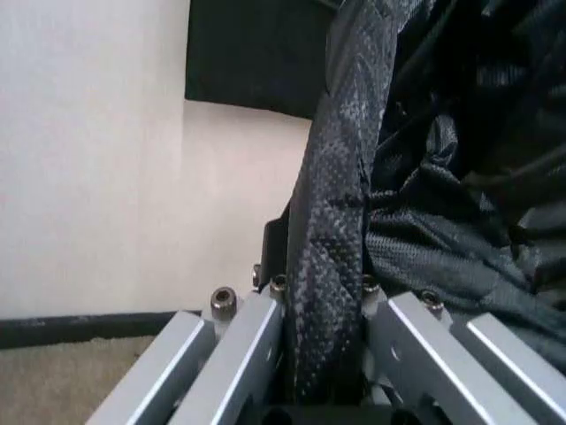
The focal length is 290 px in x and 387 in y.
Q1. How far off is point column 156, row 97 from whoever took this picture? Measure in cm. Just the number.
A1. 37.3

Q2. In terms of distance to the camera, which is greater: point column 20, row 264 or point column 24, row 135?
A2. point column 20, row 264

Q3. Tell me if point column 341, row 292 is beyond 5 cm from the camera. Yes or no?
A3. yes

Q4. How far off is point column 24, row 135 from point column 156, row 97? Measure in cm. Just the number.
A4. 16.0

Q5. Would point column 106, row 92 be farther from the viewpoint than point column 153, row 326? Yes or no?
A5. no

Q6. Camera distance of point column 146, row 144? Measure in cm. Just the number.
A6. 39.9

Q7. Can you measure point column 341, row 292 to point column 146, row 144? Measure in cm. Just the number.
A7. 38.3

